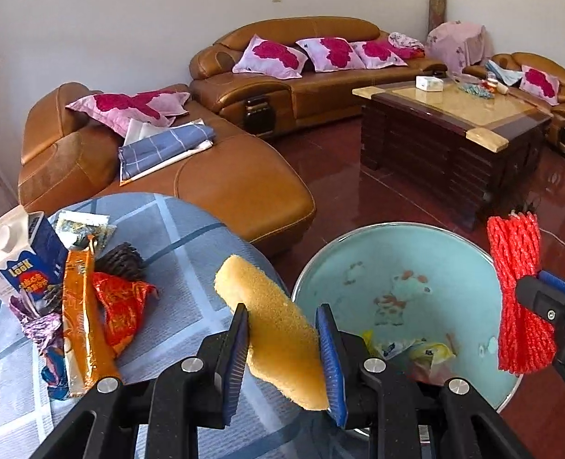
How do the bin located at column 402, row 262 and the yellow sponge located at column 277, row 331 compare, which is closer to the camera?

The yellow sponge.

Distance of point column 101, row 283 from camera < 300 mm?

Yep.

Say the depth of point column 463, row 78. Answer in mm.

1381 mm.

